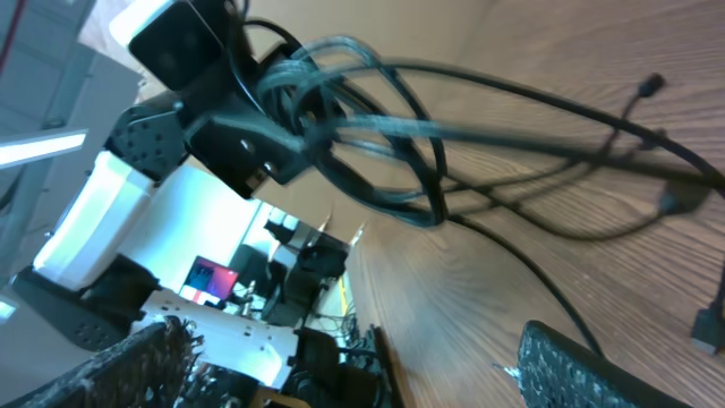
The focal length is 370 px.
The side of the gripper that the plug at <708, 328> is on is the right.
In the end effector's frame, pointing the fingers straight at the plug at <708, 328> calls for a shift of 23.3 cm to the right and 10.7 cm down.
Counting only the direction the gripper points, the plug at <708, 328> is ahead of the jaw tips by 11.8 cm.
